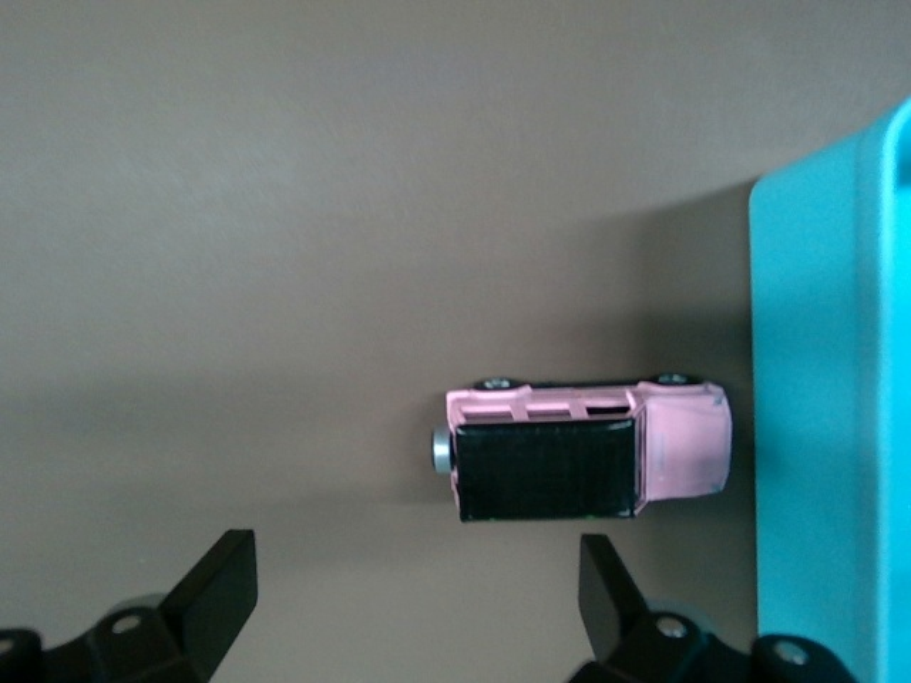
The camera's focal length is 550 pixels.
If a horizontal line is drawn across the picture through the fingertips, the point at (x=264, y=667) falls below it.
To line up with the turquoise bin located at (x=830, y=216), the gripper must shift right.
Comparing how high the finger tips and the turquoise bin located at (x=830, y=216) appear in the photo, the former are lower.
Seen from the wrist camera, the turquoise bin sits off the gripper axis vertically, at 9 cm up.
